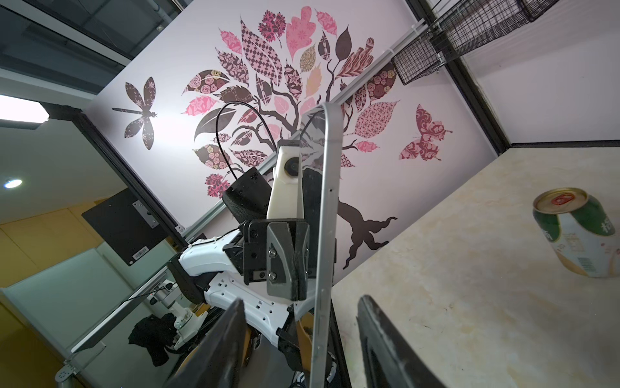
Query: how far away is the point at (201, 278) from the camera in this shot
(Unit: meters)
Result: 0.490 metres
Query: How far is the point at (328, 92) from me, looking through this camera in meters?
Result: 0.711 metres
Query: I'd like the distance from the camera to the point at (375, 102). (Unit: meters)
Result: 0.716 metres
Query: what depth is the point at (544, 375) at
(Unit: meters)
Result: 0.276 metres
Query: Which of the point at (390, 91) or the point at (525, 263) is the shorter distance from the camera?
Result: The point at (525, 263)
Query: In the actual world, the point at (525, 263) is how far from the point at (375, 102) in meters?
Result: 0.532 metres
